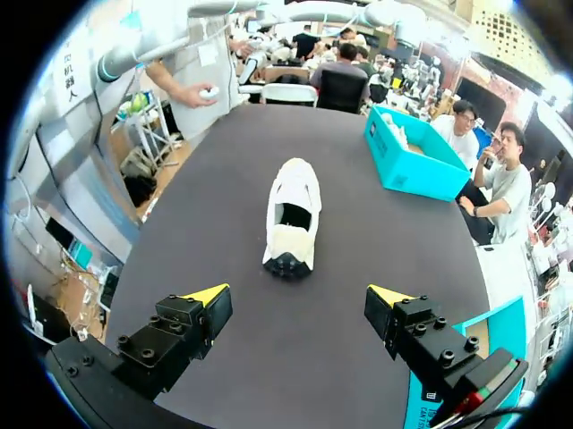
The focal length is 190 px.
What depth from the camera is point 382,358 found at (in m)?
0.24

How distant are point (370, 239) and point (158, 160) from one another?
2262 mm

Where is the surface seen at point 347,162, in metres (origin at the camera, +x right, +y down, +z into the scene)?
(0.157, -0.186, 0.574)

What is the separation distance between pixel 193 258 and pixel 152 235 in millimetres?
149

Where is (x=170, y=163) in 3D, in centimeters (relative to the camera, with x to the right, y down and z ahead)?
(-145.3, -64.5, 170.5)

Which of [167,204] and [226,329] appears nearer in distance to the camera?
[226,329]

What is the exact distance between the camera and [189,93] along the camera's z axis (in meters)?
0.54

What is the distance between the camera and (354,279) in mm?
343

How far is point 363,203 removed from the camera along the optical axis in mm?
467

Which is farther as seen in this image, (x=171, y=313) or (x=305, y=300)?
(x=305, y=300)

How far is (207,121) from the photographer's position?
2.447 feet

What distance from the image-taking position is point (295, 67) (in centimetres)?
194.3

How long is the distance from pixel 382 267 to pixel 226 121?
81.9 cm

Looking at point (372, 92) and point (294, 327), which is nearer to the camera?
point (294, 327)

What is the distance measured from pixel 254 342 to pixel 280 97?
1.52 m

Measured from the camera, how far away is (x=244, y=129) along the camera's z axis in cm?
67.5

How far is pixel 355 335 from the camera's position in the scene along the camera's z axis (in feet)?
0.90

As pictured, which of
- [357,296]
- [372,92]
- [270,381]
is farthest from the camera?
[372,92]

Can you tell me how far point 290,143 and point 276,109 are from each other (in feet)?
1.19

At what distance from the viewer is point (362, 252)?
1.249ft

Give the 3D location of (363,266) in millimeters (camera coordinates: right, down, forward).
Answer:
(130, 95, 360)

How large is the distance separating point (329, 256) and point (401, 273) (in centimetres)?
16.6

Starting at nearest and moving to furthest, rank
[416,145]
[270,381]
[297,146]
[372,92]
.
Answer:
[270,381] < [297,146] < [416,145] < [372,92]
